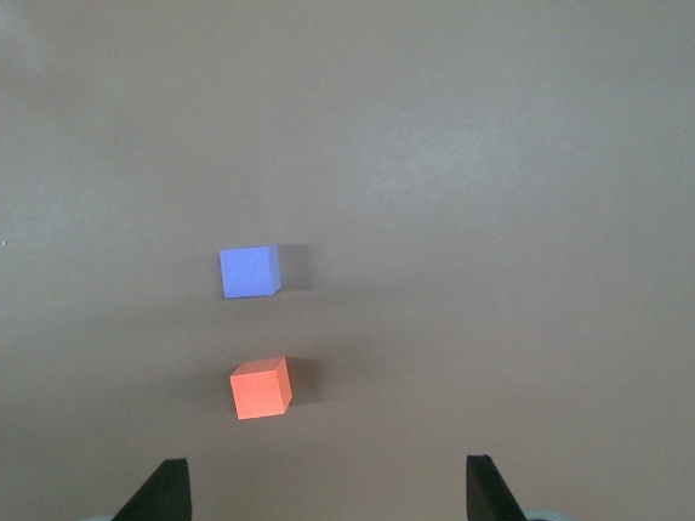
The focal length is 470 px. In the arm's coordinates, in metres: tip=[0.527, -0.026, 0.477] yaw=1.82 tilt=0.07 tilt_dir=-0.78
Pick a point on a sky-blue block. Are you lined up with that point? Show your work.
Sky-blue block: at (250, 267)
Spot straight below the gripper: (368, 284)
Gap right in the image ≈ -0.143 m
Gap up in the image ≈ 0.029 m
Image right, in the arm's axes = (cos(yaw), sin(yaw)) = (cos(1.82), sin(1.82)) = (-0.247, 0.969)
Image up, in the arm's axes = (-sin(yaw), cos(yaw)) = (-0.969, -0.247)
Move = gap right × image right + gap up × image up = -0.143 × (-0.247, 0.969) + 0.029 × (-0.969, -0.247) = (0.007, -0.146) m
Goal = tip + move = (0.527, -0.026) + (0.007, -0.146) = (0.534, -0.172) m
Length of the move = √(0.007² + (-0.146)²) = 0.146 m
Lined up (within 0.02 m)? 0.146 ≥ 0.02, so no
